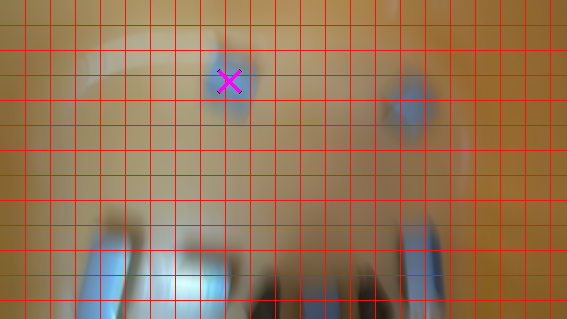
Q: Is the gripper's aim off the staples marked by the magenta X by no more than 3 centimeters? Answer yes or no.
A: No
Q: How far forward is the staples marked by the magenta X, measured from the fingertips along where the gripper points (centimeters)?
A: 2.6
